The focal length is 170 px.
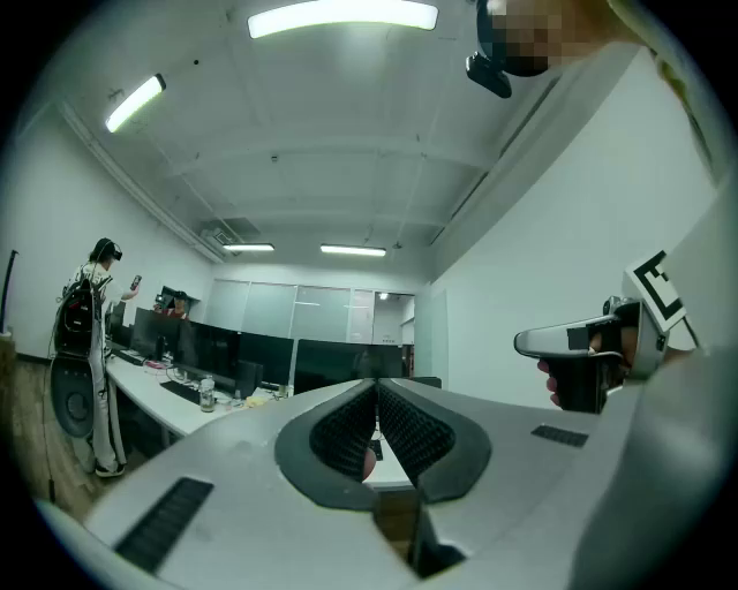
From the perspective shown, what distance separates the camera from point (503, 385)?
130.6cm

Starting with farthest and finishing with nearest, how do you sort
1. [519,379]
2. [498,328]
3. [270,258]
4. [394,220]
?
[270,258] → [394,220] → [498,328] → [519,379]

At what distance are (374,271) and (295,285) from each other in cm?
167.9

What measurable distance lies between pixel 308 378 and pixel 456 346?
209.5 cm

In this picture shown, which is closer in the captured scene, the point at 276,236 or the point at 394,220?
the point at 394,220

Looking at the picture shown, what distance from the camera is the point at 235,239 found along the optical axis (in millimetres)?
3230

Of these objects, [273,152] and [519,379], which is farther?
[273,152]

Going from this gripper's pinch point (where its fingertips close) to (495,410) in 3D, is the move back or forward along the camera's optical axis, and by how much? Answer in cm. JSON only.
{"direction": "back", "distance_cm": 5.5}

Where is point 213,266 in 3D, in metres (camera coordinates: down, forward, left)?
(-0.631, 3.411, 3.894)

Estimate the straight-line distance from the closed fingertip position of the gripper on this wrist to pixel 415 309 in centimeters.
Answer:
346.9

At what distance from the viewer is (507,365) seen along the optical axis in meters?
1.318

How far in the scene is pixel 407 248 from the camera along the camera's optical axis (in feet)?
12.752

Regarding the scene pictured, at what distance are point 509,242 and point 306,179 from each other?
285.4cm

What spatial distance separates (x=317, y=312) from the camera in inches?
131.90

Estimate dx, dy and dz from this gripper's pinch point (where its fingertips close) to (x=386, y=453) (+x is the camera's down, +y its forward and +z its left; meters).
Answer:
(0.556, 0.404, -0.051)

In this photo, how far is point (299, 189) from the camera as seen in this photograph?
2.520m

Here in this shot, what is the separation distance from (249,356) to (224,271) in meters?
3.568

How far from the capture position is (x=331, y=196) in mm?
2718

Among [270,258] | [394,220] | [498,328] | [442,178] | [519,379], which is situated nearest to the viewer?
[519,379]

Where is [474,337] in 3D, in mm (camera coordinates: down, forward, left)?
(548, 1900, -1254)

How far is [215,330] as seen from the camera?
0.859 meters

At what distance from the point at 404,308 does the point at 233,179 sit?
4.009 m

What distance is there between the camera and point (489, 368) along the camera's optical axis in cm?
155.1

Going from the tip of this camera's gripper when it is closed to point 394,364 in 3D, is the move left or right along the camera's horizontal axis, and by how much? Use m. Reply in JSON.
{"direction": "right", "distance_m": 0.125}

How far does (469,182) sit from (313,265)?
3.291 m

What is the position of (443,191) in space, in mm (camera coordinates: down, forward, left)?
(-1632, 2473, -1168)

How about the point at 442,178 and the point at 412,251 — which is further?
the point at 412,251
